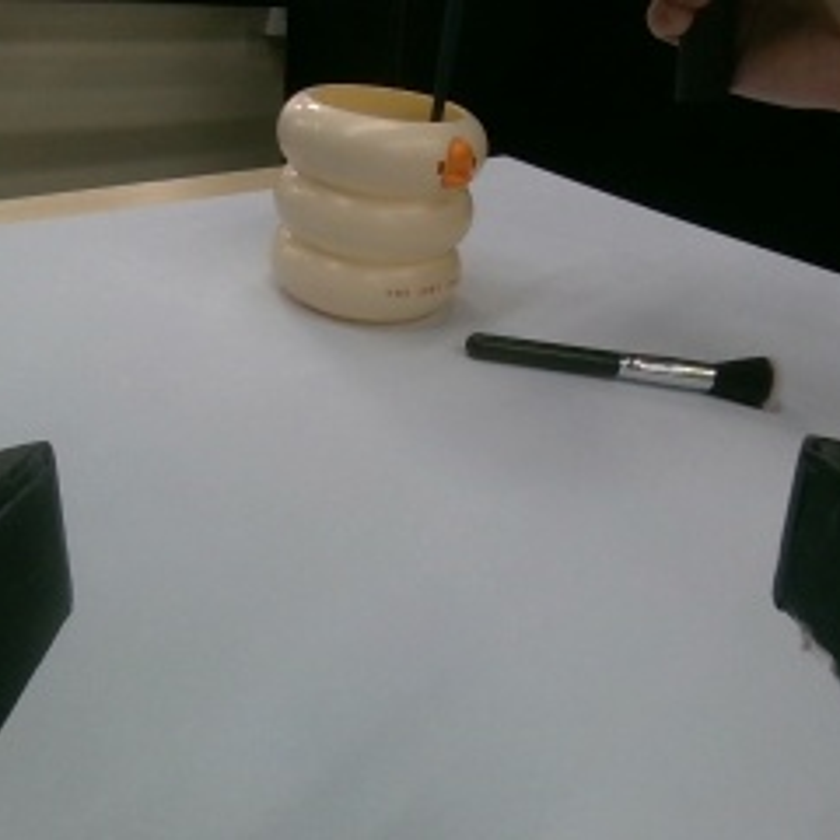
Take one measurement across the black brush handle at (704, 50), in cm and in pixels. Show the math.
True size: about 2.4 cm
Edges: (680, 50), (736, 50)
Size in the image = 736 - 680 = 56 px
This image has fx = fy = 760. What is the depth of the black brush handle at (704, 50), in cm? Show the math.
Distance = focal length * true size / size in the image = 760 * 2.4 / 56 = 32.6 cm
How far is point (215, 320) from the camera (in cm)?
37.0
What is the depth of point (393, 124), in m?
0.335
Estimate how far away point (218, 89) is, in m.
1.722
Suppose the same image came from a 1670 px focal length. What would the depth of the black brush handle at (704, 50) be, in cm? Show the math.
Distance = focal length * true size / size in the image = 1670 * 2.4 / 56 = 71.6 cm
